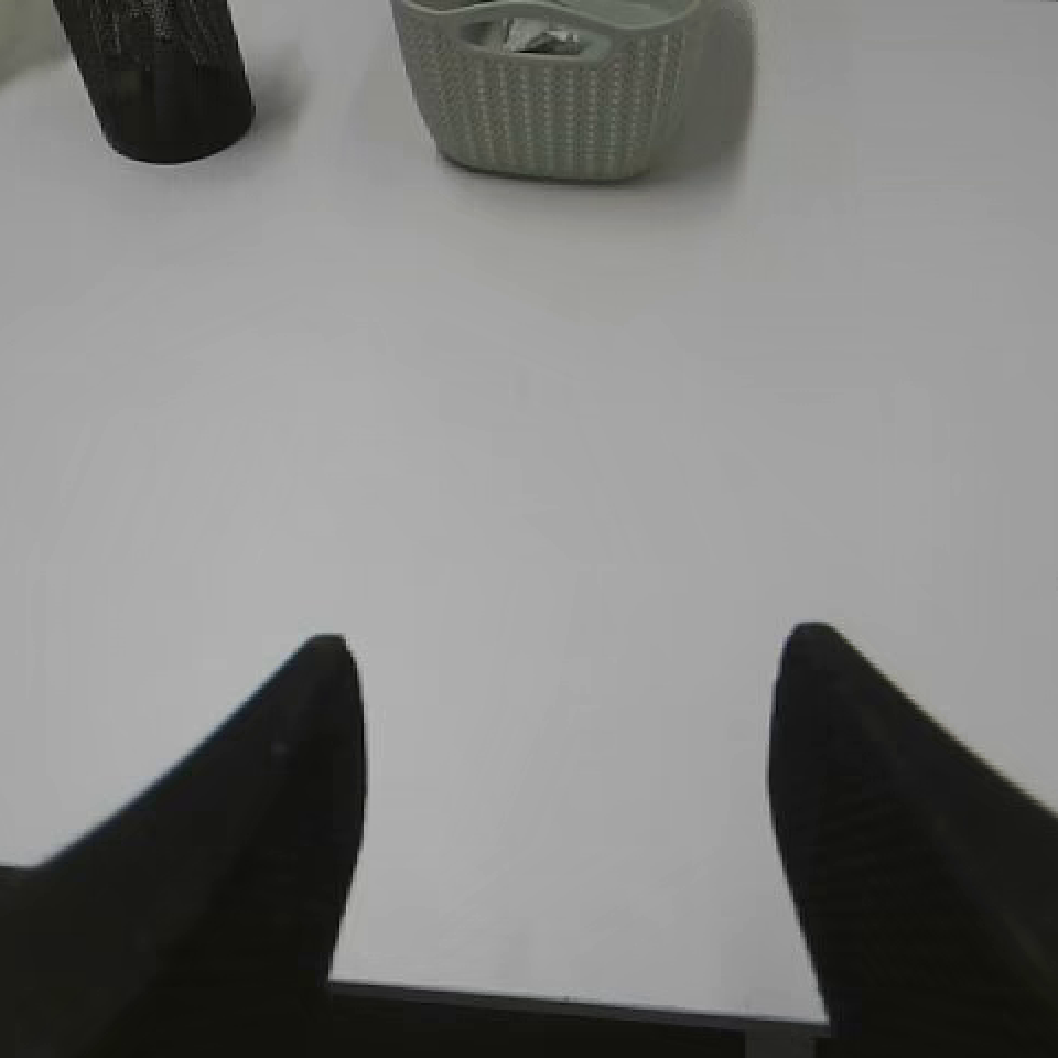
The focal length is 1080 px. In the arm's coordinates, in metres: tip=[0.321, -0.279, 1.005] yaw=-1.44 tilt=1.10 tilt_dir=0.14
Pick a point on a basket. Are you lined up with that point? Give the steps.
Basket: at (591, 115)
Going straight down, the gripper lands: below the picture
Error right in the picture ~ 0.013 m
Error up in the picture ~ 0.387 m
Picture right, in the arm's axes = (cos(yaw), sin(yaw)) = (cos(-1.44), sin(-1.44)) = (0.130, -0.991)
Picture up, in the arm's axes = (-sin(yaw), cos(yaw)) = (0.991, 0.130)
Move = error right * picture right + error up * picture up = 0.013 * (0.130, -0.991) + 0.387 * (0.991, 0.130) = (0.385, 0.037) m
Target = tip + move = (0.321, -0.279) + (0.385, 0.037) = (0.706, -0.242) m
Length of the move = sqrt(0.385**2 + 0.037**2) = 0.387 m
Lined up (within 0.02 m)? 0.387 >= 0.02, so no
